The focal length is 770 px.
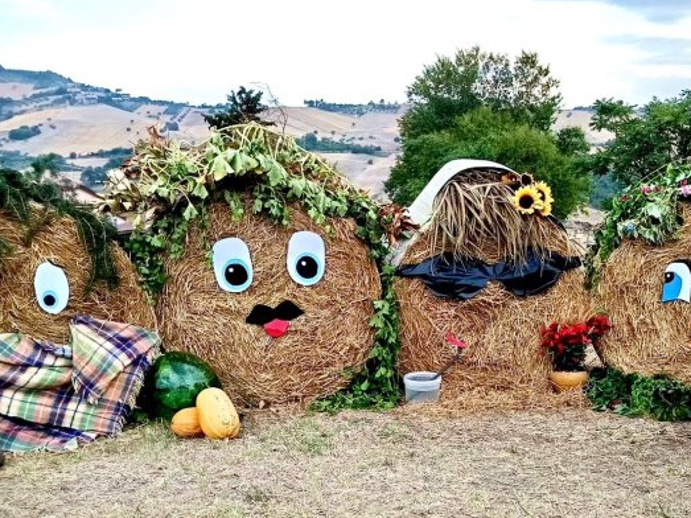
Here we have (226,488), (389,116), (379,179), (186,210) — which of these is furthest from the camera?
(389,116)

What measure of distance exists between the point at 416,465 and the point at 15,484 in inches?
101

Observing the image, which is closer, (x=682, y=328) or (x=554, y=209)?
(x=682, y=328)

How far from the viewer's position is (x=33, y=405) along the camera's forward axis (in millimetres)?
5631

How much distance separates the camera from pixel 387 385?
663cm

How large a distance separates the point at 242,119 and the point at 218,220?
46.8 inches

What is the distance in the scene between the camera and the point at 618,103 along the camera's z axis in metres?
15.3

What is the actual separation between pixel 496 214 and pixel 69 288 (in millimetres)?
3528

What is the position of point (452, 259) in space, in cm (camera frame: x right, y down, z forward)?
(92, 1, 668)

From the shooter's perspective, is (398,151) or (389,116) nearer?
(398,151)

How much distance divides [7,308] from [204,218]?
5.29 ft

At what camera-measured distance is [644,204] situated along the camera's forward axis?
6.76 m

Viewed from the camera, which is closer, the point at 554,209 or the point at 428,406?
the point at 428,406

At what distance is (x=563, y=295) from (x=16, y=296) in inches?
177

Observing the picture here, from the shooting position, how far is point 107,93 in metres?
69.3

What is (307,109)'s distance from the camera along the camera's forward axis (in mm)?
49885

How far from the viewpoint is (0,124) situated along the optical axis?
57.1m

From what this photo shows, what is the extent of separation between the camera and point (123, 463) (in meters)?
5.20

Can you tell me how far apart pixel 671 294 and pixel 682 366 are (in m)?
0.62

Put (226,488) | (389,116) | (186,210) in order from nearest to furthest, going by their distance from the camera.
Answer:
(226,488) < (186,210) < (389,116)

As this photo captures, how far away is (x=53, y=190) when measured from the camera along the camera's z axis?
605cm

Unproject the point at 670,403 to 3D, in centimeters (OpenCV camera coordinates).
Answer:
(264, 117, 631)

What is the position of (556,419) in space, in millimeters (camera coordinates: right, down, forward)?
(1694, 1286, 6223)
